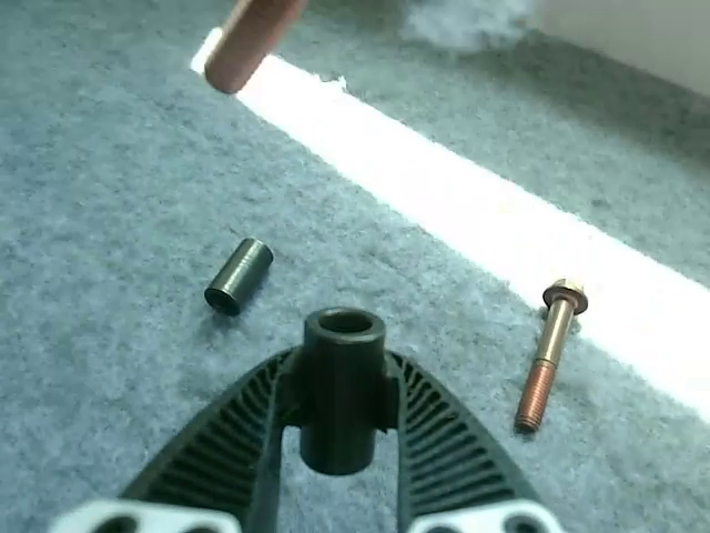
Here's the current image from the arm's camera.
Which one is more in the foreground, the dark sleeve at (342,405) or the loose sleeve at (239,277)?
The dark sleeve
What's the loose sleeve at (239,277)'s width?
~1.7 cm
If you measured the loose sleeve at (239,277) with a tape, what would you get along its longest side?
~3.7 cm
